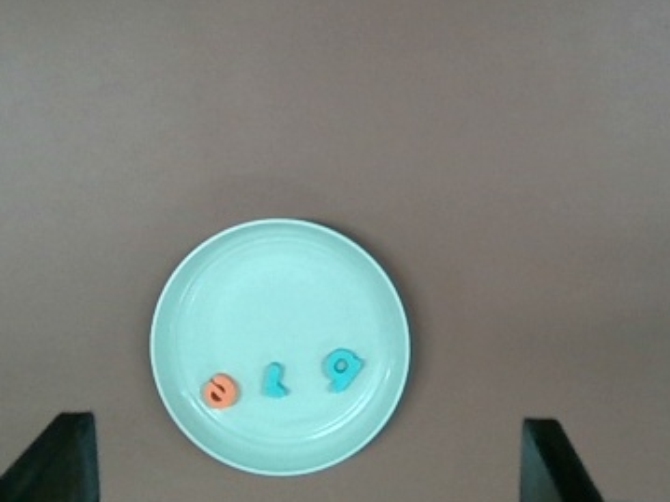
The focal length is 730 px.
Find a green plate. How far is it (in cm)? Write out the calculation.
Location: (275, 278)
Edge pixels: (188, 255), (373, 440)
Span in the image = sqrt((373 - 188)**2 + (440 - 255)**2) = 262 px
True span ~ 20.0 cm
Depth = focal length * true span / span in the image = 730 * 20.0 / 262 = 55.7 cm
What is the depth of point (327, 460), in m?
0.557
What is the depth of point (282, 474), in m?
0.554
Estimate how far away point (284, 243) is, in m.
0.566
